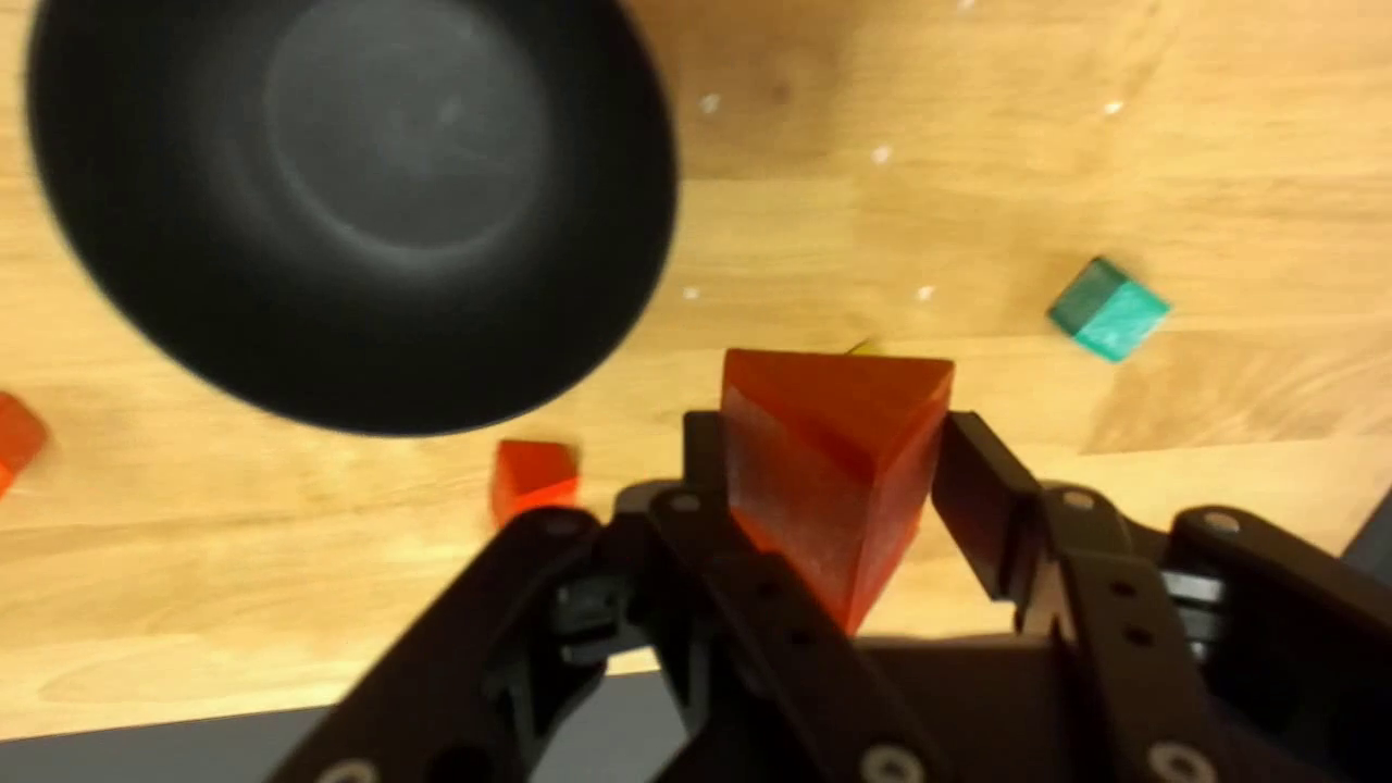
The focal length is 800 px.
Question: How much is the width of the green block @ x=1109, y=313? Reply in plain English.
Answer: The width across the green block @ x=1109, y=313 works out to 4.0 cm.

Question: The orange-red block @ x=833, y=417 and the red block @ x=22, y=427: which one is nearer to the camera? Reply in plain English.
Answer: Measured from the camera, the closer of the orange-red block @ x=833, y=417 and the red block @ x=22, y=427 is the orange-red block.

